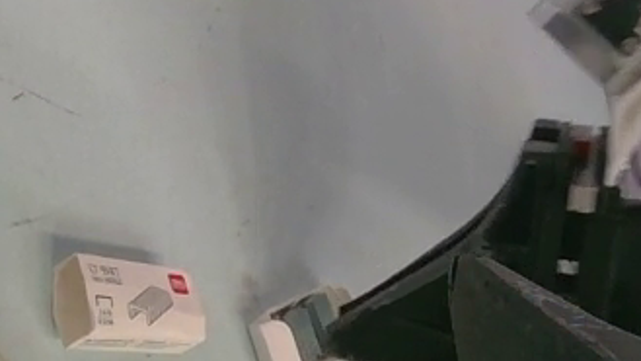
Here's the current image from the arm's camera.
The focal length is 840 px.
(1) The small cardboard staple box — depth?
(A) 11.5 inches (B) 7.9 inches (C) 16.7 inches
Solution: (A)
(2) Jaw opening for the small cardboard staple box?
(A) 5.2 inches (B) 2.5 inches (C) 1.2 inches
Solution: (C)
